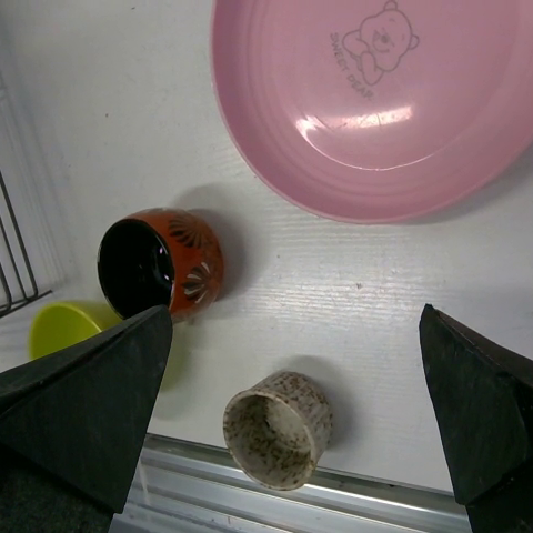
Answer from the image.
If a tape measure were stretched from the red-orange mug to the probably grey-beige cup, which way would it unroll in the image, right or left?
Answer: right
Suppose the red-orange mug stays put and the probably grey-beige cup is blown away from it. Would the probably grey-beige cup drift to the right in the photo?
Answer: yes
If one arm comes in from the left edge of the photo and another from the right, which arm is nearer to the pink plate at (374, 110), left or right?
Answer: right
